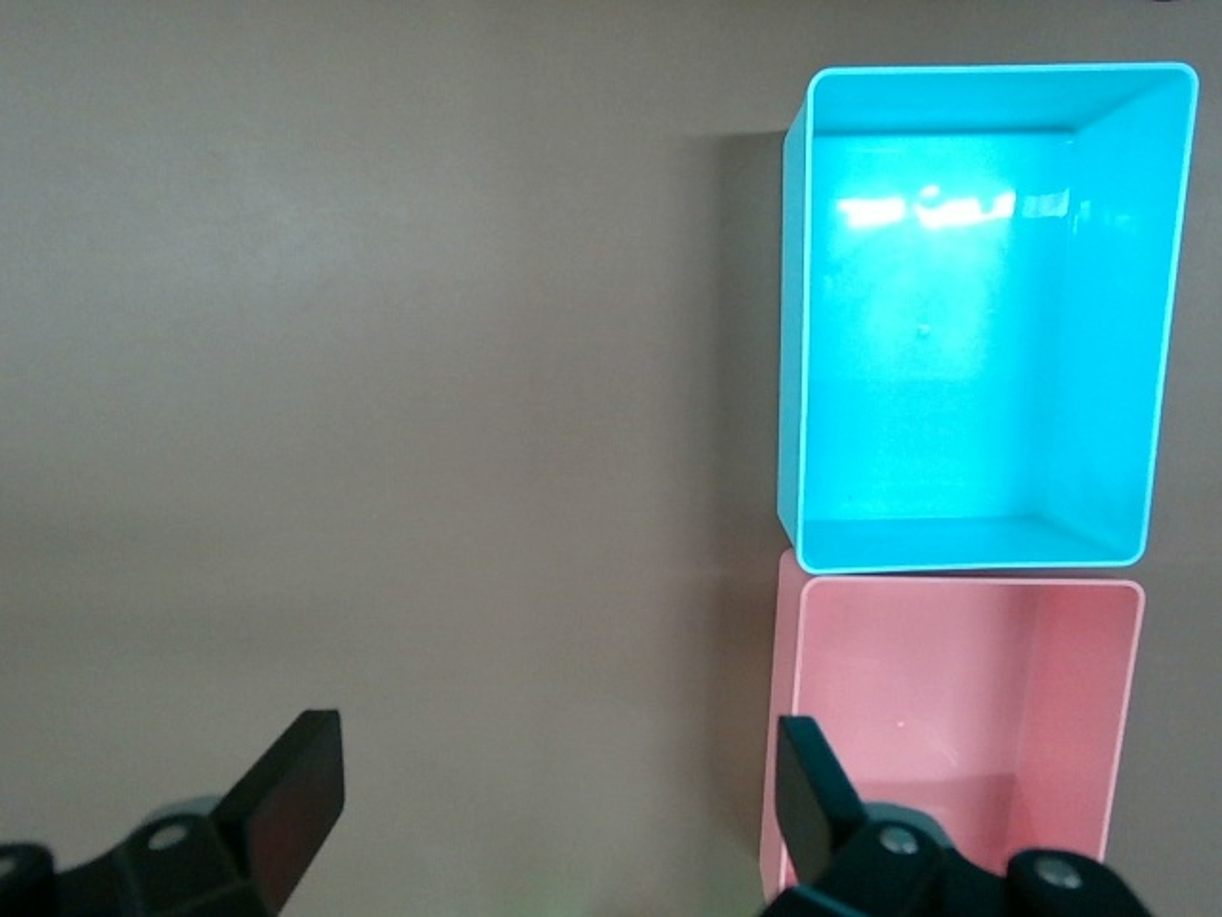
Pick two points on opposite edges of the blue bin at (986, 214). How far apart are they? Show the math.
Physical size ~ 32.0 cm
Opposite edges: (983, 566), (990, 68)
Size in the image = sqrt((990 - 983)**2 + (566 - 68)**2) = 498 px
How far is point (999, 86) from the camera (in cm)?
46.9
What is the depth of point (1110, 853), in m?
0.648
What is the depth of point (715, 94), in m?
0.537
